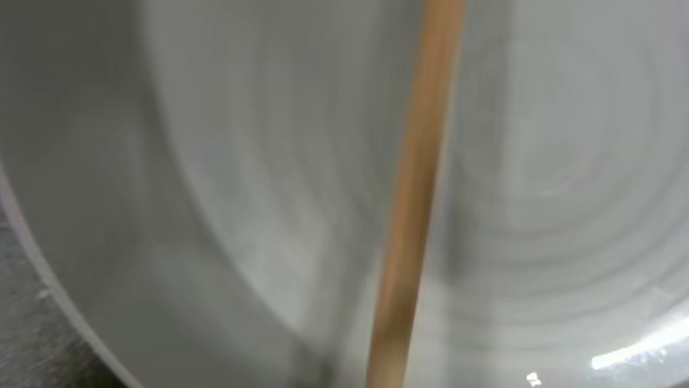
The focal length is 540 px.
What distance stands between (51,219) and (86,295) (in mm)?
16

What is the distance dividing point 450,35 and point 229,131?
48mm

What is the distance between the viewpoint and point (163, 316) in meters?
0.12

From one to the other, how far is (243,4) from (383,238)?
5.2cm

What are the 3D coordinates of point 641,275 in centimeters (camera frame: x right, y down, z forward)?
(6.3, 1.7, 10.7)

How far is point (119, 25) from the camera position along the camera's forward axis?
0.11 meters

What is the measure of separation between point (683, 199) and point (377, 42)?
0.221 feet

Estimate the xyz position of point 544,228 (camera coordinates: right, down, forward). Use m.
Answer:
(0.041, 0.007, 0.107)

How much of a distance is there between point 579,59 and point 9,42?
97 mm

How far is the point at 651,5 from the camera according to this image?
9.0cm

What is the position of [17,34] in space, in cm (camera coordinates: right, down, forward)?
(-5.4, -2.6, 9.9)

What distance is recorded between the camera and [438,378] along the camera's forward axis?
12.4 cm

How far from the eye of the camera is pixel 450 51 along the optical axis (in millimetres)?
91

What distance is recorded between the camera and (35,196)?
105 millimetres

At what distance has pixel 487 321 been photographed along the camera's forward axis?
0.384 feet

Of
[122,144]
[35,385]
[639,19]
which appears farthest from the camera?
[35,385]

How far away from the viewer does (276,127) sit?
11.0cm

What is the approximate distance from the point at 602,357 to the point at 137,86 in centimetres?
11.3

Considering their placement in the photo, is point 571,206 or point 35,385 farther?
point 35,385

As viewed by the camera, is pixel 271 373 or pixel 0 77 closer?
pixel 0 77

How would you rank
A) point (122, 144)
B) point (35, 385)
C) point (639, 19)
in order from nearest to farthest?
1. point (639, 19)
2. point (122, 144)
3. point (35, 385)

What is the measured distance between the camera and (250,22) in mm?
104
